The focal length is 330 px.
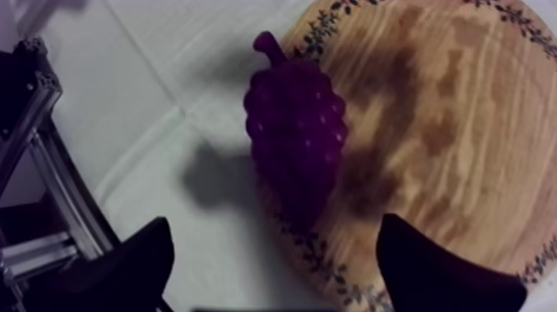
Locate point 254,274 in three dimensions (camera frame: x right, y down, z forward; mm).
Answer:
(-19, 94, 247)

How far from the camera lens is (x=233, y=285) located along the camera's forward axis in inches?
9.85

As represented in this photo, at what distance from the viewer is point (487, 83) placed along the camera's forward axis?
0.217m

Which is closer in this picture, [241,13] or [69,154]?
[241,13]

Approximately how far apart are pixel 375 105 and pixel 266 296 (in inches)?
6.82

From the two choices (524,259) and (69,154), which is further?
(69,154)

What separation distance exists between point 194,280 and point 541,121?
32.7 centimetres

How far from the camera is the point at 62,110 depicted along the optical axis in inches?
11.12

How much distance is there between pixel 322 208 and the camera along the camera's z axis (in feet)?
0.710

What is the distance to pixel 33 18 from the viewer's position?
0.971 feet

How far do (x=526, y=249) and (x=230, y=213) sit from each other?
0.253 meters

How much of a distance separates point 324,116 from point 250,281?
0.146 metres

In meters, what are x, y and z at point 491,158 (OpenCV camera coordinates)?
(0.169, 0.002, 0.217)

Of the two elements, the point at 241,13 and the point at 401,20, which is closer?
the point at 401,20

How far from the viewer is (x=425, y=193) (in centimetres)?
22.7

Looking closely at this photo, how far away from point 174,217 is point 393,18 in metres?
0.239

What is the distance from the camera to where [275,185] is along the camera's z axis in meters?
0.207

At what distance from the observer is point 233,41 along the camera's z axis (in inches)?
9.82

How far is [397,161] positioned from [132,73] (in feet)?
0.773

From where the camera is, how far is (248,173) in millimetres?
248

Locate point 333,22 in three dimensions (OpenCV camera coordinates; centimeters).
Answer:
(4.1, -10.3, 23.2)
